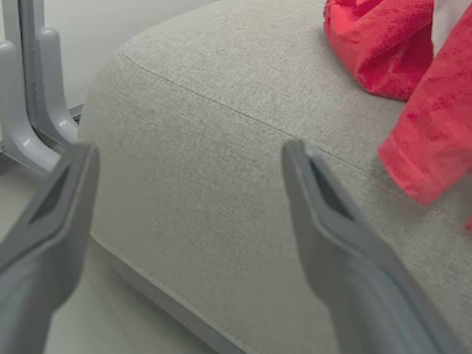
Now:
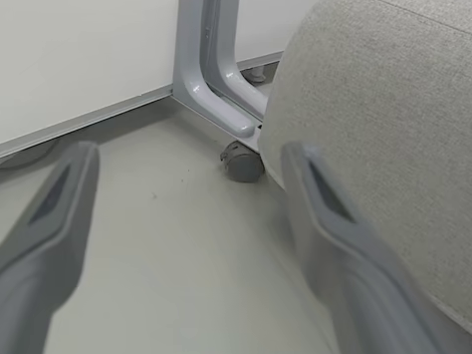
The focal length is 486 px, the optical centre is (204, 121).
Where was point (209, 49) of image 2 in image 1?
[38, 101]
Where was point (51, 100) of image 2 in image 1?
out of view
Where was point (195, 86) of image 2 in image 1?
[25, 140]
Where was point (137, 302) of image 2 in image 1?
out of view
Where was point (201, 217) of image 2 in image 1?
hidden
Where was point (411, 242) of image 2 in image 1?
[196, 282]
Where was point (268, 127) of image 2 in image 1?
hidden
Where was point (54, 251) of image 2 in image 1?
on the gripper
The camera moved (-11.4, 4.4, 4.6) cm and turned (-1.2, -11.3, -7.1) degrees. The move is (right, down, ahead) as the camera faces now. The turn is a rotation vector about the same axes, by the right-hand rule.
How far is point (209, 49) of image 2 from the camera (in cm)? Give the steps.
Match in image 1: (38, 101)
Lens distortion: small
Without the rotation = (38, 101) rotated by (1.2, 11.3, 7.1) degrees = (143, 78)
Parallax in x = 143 - 209 = -66 px
Pixels from centre = 143 - 204 = -61 px
Depth = (focal length * move right - pixels from centre * move ahead) / parallax = (486 * (-11.4) - (-61) * 4.6) / (-66) = (-5540.4 - (-280.6)) / (-66) = -5259.8 / (-66) = 79.7 cm
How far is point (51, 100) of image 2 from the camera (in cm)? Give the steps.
Match in image 1: out of view, so can't triangulate
Depth by eye: about 62.1 cm
